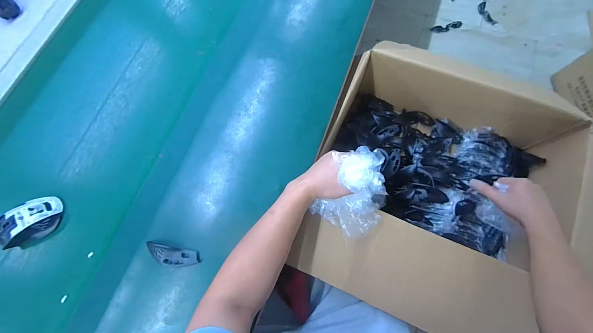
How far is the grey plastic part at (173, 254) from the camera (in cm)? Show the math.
Endpoints: (147, 248), (201, 260)
Physical span ~ 10.0 cm
Span in the image = sqrt((201 - 147)**2 + (260 - 248)**2) = 55 px
Focal length ~ 250 px
Distance from the camera = focal length * physical span / span in the image = 250 * 10.0 / 55 = 45.5 cm
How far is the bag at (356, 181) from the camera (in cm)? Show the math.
Endpoints: (378, 150), (344, 233)
Physical span ~ 16.6 cm
Span in the image = sqrt((378 - 344)**2 + (233 - 150)**2) = 90 px
Distance from the camera = focal length * physical span / span in the image = 250 * 16.6 / 90 = 46.1 cm
